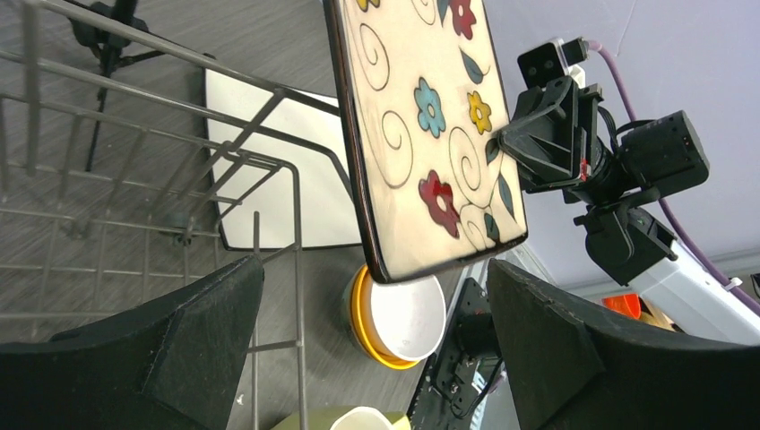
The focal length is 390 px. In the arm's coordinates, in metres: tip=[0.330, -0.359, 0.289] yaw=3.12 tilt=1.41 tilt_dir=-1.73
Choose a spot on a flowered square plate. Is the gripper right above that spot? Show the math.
Flowered square plate: at (418, 78)
Spot straight below the gripper: (371, 263)
Gap right in the image ≈ 0.027 m
Gap up in the image ≈ 0.114 m
Image right, in the arm's axes = (cos(yaw), sin(yaw)) = (cos(3.12), sin(3.12)) = (-1.000, 0.022)
Image up, in the arm's axes = (-sin(yaw), cos(yaw)) = (-0.022, -1.000)
Move = gap right * image right + gap up * image up = 0.027 * (-1.000, 0.022) + 0.114 * (-0.022, -1.000) = (-0.030, -0.113) m
Target = tip + move = (0.330, -0.359) + (-0.030, -0.113) = (0.300, -0.472) m
Distance to move = sqrt((-0.030)^2 + (-0.113)^2) = 0.117 m
Lined up (within 0.02 m)? 0.117 >= 0.02, so no
